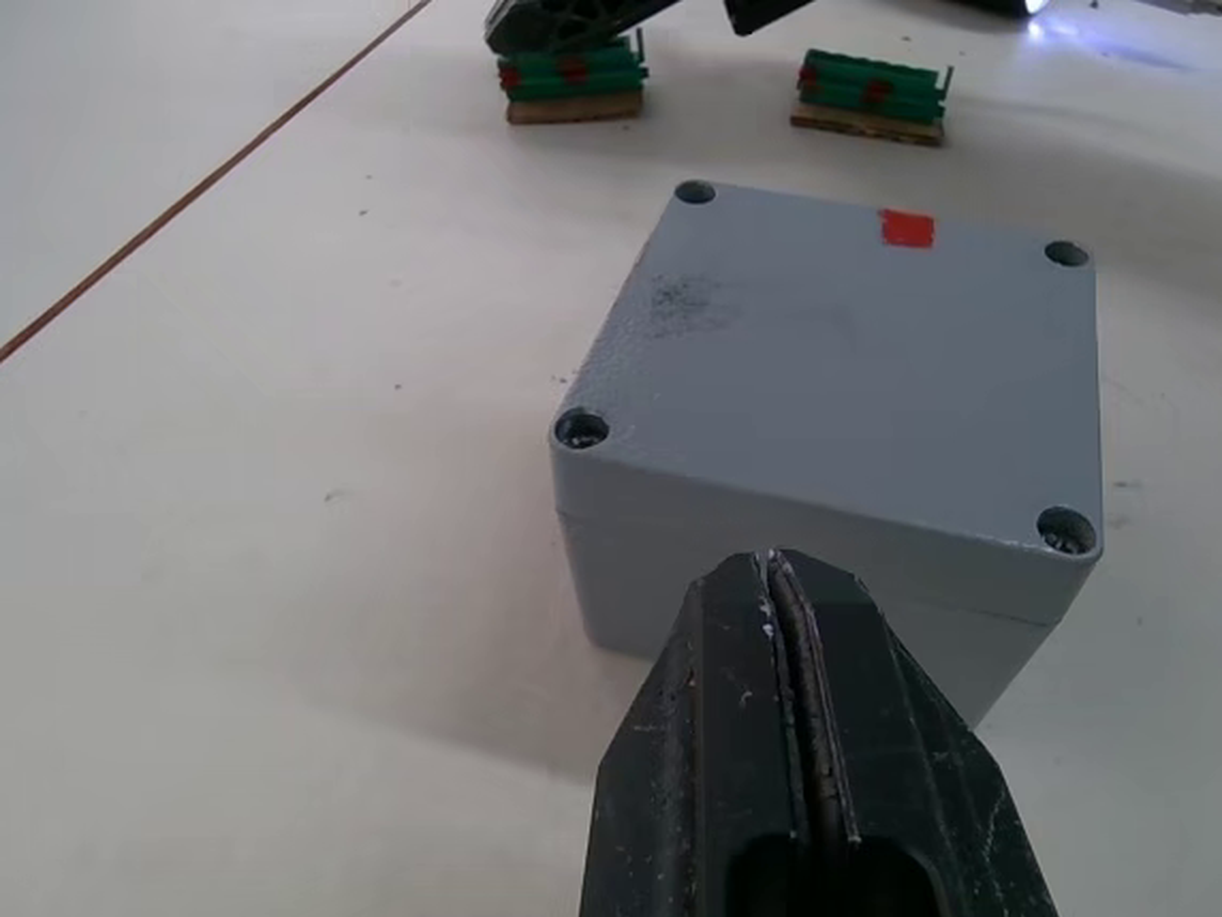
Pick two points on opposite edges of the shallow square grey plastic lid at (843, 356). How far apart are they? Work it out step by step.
True span ≈ 7.4 cm
Endpoints: (614, 312), (1097, 405)
Span in pixels = √((1097 − 614)² + (405 − 312)²) = 492 px
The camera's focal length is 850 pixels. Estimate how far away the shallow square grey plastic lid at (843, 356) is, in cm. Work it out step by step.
Depth = focal length × true span / span in pixels = 850 × 7.4 / 492 = 12.8 cm
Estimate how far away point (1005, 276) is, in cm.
14.1
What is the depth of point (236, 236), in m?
0.238
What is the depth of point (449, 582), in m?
0.168
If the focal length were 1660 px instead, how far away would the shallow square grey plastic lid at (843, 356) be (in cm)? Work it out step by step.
Depth = focal length × true span / span in pixels = 1660 × 7.4 / 492 = 25.0 cm
